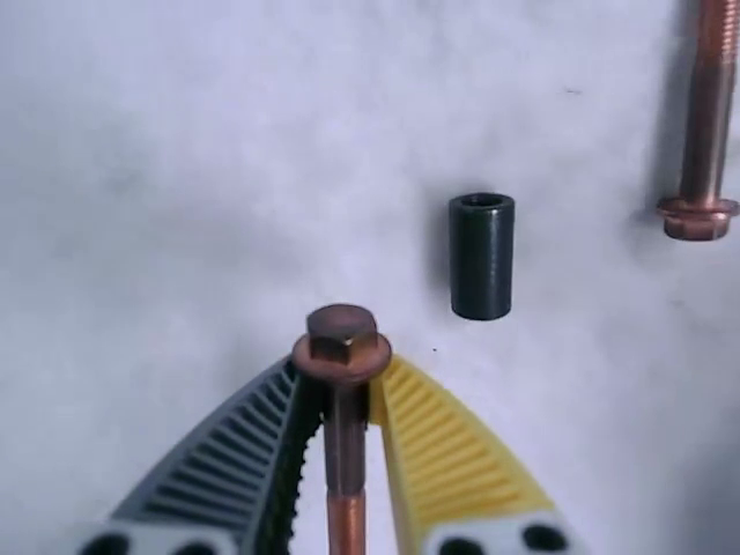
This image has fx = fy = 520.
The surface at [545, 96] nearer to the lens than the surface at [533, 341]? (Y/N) Y
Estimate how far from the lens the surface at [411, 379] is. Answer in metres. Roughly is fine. 0.11 m
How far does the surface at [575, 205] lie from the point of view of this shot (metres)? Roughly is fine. 0.15 m
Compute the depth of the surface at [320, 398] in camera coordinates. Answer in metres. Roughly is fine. 0.12 m
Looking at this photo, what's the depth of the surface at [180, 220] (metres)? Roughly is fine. 0.15 m
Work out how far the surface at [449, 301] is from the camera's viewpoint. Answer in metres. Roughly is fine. 0.16 m
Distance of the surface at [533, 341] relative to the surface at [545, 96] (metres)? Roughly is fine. 0.08 m
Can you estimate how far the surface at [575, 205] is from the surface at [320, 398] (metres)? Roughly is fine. 0.09 m
